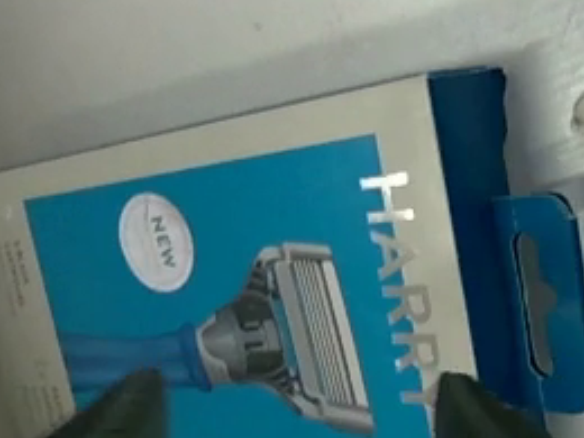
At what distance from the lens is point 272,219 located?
22.3 cm

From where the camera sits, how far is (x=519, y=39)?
0.209 metres

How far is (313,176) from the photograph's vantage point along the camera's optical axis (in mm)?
213

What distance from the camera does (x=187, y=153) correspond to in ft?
0.779

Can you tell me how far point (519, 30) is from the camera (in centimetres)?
20.9

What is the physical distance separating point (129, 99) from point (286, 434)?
4.91 inches

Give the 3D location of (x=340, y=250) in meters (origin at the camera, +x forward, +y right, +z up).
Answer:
(0.212, 0.012, -0.008)

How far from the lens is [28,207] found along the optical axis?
11.17 inches

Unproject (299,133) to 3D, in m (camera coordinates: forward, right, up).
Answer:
(0.213, 0.002, 0.020)

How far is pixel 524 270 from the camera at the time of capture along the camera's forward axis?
19.9 centimetres

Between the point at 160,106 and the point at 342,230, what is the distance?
100mm

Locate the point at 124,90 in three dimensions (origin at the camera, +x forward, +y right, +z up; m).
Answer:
(0.294, -0.055, 0.042)

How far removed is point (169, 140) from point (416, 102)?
7.7 centimetres

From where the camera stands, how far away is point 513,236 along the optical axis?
0.199 meters

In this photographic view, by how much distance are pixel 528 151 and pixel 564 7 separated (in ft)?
0.111

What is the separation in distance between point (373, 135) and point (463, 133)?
0.020 meters

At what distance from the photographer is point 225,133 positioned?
22.8cm
